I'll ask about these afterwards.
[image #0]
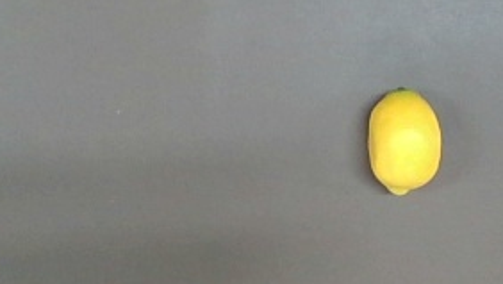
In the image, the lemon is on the right.
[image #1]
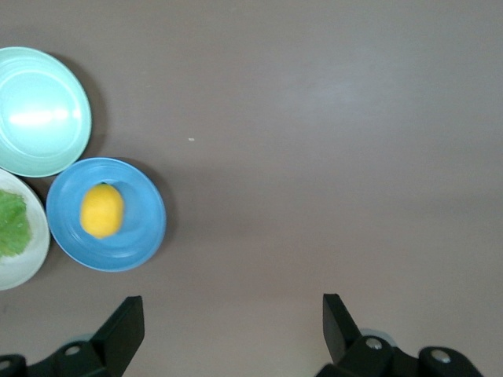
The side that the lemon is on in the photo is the left.
